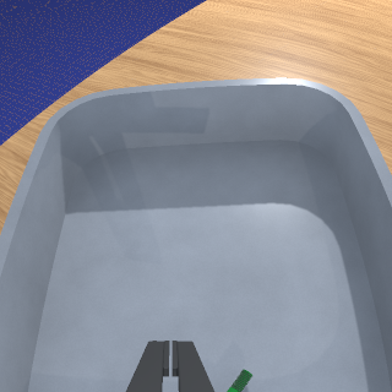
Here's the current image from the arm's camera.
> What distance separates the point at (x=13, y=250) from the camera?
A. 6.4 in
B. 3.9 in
A
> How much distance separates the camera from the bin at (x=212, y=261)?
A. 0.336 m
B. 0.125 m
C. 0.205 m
C
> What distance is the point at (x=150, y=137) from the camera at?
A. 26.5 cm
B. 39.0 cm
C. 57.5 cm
A
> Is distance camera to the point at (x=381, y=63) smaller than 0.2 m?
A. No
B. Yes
A
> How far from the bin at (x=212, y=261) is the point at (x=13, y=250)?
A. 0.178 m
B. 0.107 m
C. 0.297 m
B
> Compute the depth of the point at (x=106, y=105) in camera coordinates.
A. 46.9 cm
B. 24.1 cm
B
